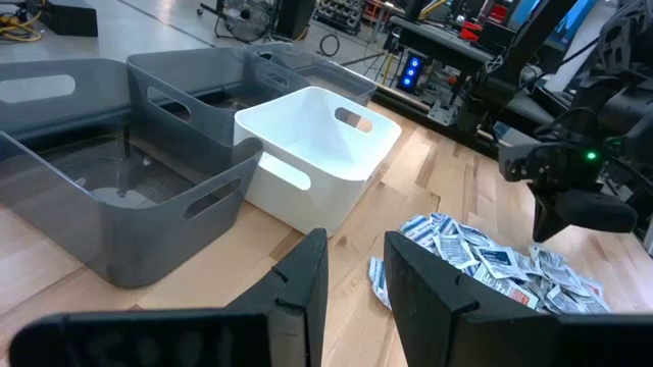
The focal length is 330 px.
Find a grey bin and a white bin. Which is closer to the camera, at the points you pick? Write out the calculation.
Grey bin: at (120, 181), depth ≈ 33.5 cm
White bin: at (307, 162), depth ≈ 28.7 cm
Comparison: 28.7 < 33.5
Closer: white bin
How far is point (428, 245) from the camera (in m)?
0.373
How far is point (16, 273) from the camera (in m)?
0.233
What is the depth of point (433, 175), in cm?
56.5
